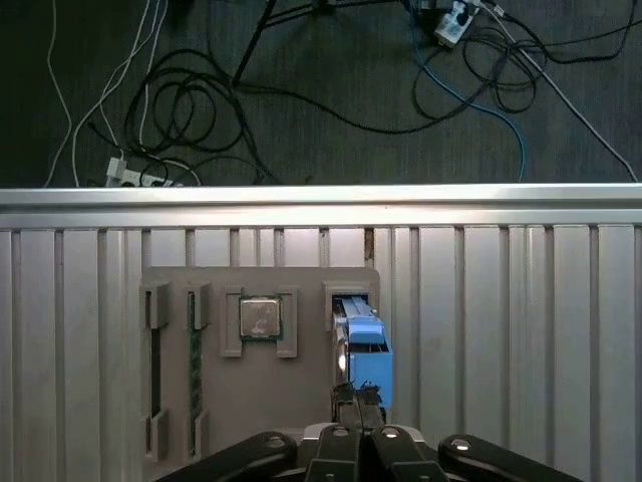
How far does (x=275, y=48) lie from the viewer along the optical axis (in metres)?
1.181

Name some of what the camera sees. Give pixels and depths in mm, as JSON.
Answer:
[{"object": "green memory board", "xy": [191, 351], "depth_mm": 318}, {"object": "processor chip", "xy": [259, 319], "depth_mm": 330}, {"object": "disk", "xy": [358, 336], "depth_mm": 189}, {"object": "grey fixture", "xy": [262, 412], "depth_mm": 343}]

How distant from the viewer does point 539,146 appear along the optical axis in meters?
1.171

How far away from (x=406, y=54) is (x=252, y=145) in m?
0.533

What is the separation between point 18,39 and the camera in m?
1.218

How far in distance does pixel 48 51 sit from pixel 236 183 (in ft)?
2.363

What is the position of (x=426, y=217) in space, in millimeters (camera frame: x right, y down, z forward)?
(93, -25, 349)

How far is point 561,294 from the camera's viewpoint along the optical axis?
1.137ft

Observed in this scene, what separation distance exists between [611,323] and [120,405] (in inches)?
17.32

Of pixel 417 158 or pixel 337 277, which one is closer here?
pixel 337 277

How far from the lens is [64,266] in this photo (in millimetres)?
351

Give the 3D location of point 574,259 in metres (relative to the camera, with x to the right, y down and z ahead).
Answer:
(0.223, 0.012, 0.346)

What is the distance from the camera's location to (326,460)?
0.325 feet

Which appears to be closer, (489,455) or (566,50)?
(489,455)

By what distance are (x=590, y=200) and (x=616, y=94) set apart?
3.681 feet

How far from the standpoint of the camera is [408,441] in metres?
0.112

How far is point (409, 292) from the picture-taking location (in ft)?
1.143
